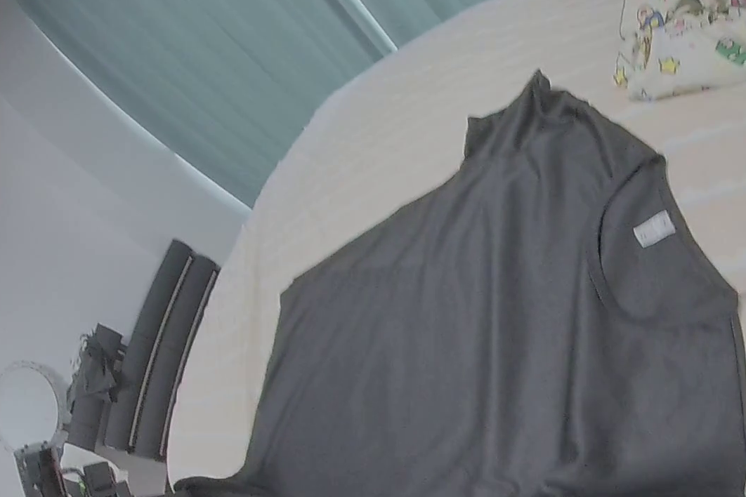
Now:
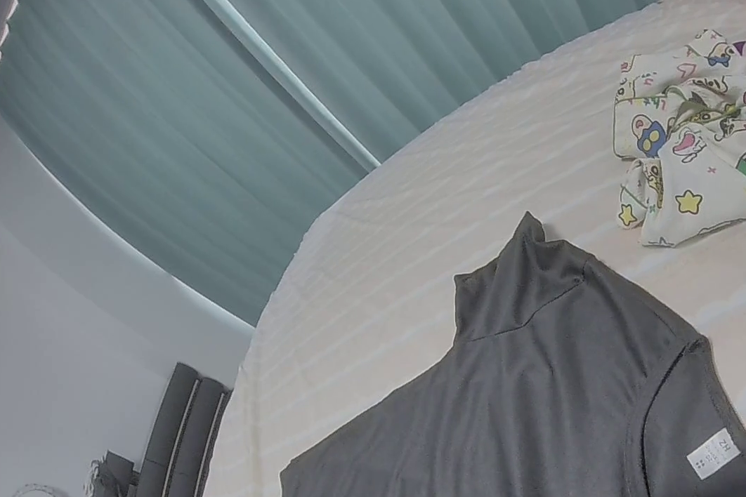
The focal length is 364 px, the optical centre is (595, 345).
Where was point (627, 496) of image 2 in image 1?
[583, 261]
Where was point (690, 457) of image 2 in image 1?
[636, 230]
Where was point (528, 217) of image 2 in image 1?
[538, 73]
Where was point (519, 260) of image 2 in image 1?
[525, 105]
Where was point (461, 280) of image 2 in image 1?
[473, 121]
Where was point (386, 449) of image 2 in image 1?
[387, 249]
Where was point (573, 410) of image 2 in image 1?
[551, 202]
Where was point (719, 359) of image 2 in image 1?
[671, 171]
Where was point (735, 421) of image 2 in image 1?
[674, 209]
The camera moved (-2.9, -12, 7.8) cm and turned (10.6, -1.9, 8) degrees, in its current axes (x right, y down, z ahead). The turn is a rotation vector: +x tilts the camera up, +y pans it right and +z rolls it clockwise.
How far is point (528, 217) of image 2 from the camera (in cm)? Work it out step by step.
In image 1: (538, 73)
Lens distortion: too large to triangulate
Depth ≈ 38.1 cm
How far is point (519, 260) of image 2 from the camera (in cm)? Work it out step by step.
In image 1: (525, 105)
Lens distortion: too large to triangulate
Depth ≈ 37.0 cm
